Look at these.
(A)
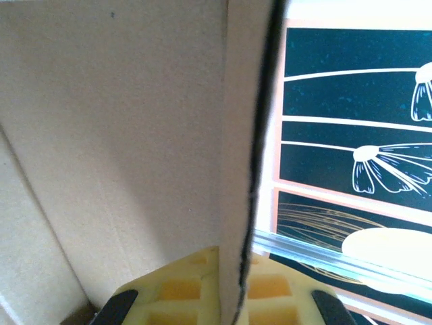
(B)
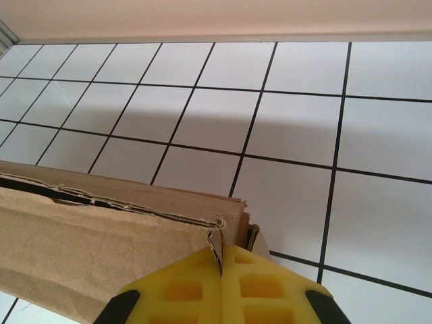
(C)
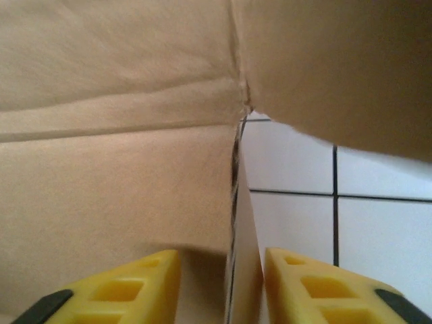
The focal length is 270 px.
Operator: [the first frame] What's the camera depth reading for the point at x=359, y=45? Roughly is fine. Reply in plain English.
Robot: I'd estimate 311 mm.
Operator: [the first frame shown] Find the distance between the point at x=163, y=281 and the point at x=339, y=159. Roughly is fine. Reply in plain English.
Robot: roughly 448 mm
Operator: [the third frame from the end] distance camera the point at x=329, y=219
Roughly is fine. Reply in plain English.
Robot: Roughly 596 mm from the viewpoint.
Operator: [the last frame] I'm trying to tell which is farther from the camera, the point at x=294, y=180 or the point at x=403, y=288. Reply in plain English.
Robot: The point at x=294, y=180, it's more distant.
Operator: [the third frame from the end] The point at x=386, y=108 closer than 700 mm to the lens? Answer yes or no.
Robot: yes
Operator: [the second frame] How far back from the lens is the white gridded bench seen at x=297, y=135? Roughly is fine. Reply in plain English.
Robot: It's 307 mm away.
